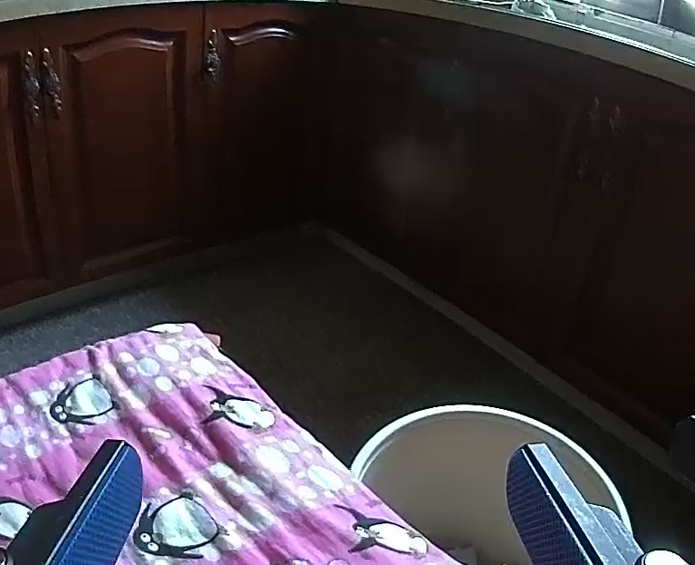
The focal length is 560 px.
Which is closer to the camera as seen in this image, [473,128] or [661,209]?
[661,209]

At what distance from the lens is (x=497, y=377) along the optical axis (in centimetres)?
129.1

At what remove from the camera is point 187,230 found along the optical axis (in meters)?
1.472

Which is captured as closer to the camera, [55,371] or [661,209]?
[55,371]

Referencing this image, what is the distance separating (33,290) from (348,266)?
893 mm

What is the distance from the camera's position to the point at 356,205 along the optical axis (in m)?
1.607

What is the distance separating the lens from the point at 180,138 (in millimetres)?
1330

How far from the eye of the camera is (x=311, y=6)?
4.591 feet

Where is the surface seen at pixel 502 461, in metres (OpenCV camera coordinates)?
(0.166, 0.187, 0.556)

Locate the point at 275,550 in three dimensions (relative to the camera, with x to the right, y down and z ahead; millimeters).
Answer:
(-41, 154, 296)

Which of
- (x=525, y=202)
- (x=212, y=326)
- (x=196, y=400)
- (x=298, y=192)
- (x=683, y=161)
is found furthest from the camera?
(x=298, y=192)

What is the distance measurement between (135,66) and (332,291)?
78.7cm

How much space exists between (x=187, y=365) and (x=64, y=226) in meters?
0.986

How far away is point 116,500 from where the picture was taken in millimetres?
94

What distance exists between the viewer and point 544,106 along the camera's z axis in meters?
1.061

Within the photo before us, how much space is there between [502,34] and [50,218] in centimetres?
109.8

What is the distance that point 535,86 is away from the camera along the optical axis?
106.3 centimetres

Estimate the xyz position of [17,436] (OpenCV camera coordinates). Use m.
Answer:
(-0.238, 0.109, 0.343)

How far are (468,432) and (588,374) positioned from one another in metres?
0.737

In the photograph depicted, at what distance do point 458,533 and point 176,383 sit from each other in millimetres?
401

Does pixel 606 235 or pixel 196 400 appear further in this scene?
pixel 606 235

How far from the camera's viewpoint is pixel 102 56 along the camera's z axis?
1098 mm

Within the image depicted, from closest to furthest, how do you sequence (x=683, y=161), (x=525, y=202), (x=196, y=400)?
(x=196, y=400)
(x=683, y=161)
(x=525, y=202)
